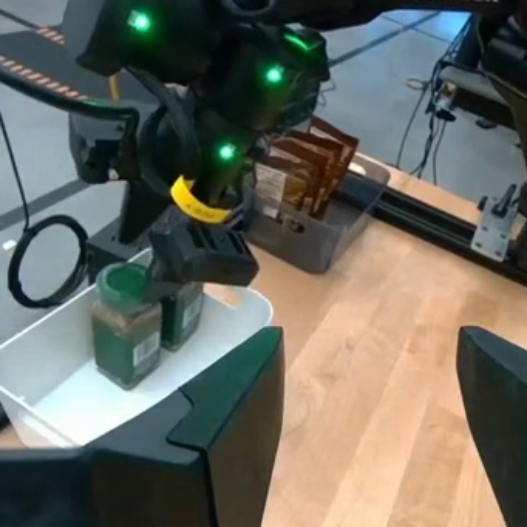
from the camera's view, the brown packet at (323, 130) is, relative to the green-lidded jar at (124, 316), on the right.
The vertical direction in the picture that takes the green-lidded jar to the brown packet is up.
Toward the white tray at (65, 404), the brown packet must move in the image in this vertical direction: down.
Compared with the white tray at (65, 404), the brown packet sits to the right in the photo.
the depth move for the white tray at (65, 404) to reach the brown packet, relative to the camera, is farther
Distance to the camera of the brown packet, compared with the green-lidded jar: farther.
